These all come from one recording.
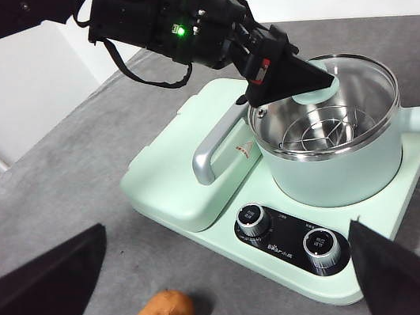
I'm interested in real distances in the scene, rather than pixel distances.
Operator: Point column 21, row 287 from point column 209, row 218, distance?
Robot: 35.0 cm.
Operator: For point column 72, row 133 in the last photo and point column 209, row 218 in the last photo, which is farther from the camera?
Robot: Point column 72, row 133 in the last photo.
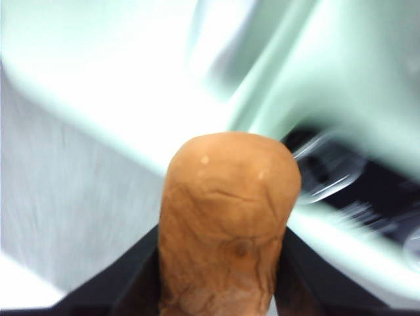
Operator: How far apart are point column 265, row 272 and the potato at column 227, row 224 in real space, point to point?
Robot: 2.1 cm.
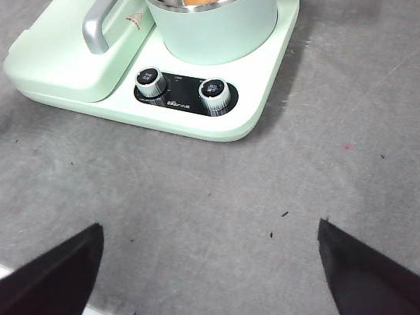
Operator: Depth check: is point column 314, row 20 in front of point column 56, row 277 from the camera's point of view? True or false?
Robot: False.
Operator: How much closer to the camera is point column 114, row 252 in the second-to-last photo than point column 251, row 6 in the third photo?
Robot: 8.2 cm.
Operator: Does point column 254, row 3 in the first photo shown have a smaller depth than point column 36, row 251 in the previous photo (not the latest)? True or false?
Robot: False.
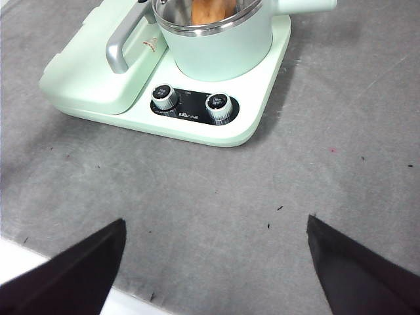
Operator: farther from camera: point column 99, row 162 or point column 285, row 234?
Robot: Point column 99, row 162.
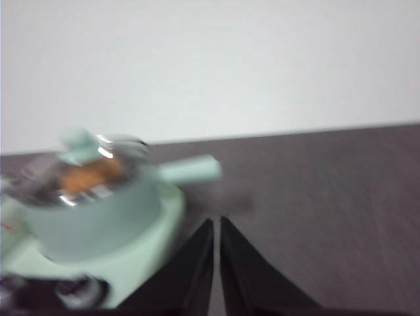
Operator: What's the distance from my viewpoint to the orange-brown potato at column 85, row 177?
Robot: 34.6 cm.
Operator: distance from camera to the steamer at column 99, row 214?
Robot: 31.3 cm.
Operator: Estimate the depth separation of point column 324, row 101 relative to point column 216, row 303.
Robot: 36.2 cm.
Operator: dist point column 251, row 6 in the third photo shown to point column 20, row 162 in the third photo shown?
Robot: 36.8 cm.
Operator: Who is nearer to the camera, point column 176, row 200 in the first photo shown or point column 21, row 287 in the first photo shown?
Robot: Point column 21, row 287 in the first photo shown.
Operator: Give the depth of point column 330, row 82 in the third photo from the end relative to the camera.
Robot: 44.6 cm.
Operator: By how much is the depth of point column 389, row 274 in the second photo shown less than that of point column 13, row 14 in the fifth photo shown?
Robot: 50.7 cm.
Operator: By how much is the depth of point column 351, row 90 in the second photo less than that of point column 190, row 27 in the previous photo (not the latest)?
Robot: 18.7 cm.
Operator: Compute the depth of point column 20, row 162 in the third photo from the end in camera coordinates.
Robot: 48.7 cm.
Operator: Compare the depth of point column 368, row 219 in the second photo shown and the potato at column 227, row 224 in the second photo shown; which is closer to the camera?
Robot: The potato at column 227, row 224 in the second photo shown.
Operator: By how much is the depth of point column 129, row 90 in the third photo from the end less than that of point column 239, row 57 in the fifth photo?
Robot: 23.2 cm.
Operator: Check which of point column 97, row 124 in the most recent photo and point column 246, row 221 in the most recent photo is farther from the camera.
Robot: Point column 97, row 124 in the most recent photo.
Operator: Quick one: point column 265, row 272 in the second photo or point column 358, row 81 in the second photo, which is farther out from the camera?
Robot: Point column 358, row 81 in the second photo.
